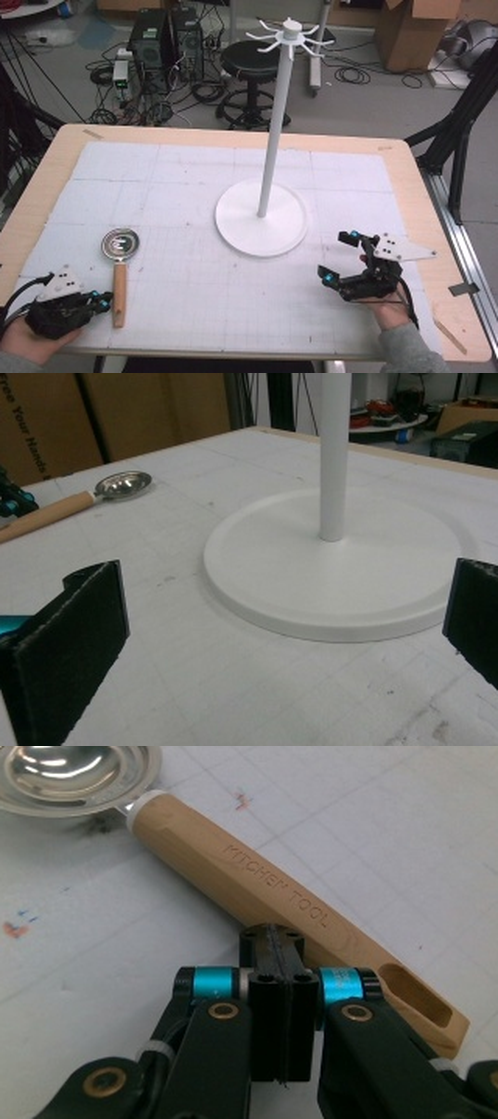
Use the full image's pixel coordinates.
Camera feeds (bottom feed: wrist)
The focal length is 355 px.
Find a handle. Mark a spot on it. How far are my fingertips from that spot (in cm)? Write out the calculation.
Where the fingertips would meet: at (265, 961), depth ≈ 11.4 cm
Handle: at (281, 893), depth ≈ 10.0 cm
Ahead = object depth - fingertip depth = 10.0 - 11.4 = -1.4 cm
Right of the fingertips ≈ 0.4 cm
Down from the fingertips ≈ -2.0 cm
Distance = √(ahead² + right² + down²) = √((-1.4)² + 0.4² + (-2.0)²) = 2.5 cm
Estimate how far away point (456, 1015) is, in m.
0.09
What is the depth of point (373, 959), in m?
0.09
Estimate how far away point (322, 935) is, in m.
0.10
